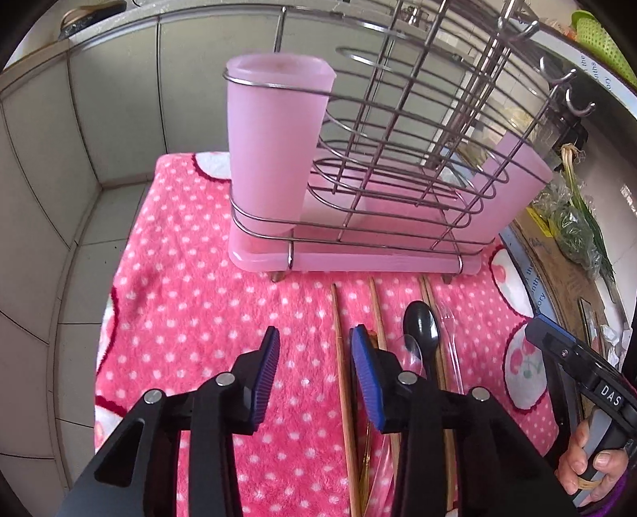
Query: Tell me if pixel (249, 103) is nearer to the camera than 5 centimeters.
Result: No.
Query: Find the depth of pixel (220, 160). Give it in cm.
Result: 28.3 centimeters.
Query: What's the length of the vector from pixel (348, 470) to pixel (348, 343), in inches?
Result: 4.2 inches.
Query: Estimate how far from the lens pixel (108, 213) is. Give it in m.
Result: 0.762 meters.
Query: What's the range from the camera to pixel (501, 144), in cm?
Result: 15.3 centimeters.
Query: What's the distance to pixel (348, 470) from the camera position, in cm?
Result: 13.3 centimeters.
